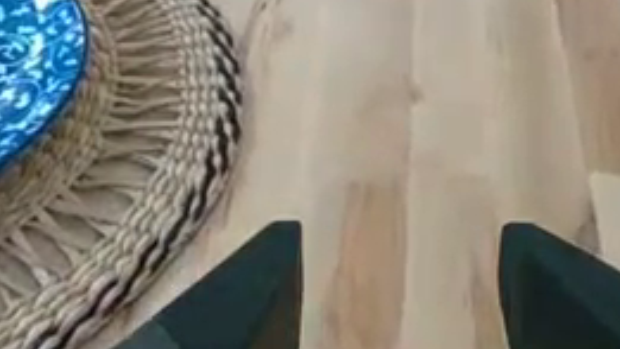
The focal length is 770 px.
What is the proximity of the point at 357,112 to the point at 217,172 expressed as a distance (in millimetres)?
86

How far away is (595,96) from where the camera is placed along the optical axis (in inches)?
16.85

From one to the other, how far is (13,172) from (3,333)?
0.283ft

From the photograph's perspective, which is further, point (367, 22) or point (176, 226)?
point (367, 22)

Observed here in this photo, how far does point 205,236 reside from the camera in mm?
345

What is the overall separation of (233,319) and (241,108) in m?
0.329

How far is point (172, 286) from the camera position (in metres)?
0.327

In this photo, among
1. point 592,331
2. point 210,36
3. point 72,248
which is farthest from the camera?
point 210,36

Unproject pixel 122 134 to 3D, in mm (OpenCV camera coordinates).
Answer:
(-92, -20, 379)

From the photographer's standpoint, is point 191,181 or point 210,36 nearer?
point 191,181

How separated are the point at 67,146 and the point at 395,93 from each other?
0.173 m

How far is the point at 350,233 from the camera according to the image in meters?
0.351

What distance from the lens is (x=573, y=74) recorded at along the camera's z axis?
0.441 metres

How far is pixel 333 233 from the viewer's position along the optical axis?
351mm

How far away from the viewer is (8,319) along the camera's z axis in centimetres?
30.6

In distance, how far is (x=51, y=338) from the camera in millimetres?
301

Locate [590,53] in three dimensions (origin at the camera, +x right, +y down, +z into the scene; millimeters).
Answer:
(169, -73, 457)

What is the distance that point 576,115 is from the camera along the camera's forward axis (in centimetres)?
41.6

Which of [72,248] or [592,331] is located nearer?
[592,331]

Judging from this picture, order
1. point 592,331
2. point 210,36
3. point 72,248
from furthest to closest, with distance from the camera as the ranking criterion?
point 210,36 → point 72,248 → point 592,331

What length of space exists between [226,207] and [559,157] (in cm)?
17.2

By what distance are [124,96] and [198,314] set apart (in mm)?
335

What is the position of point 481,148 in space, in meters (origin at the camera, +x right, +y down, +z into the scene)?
(0.088, -0.014, 0.393)
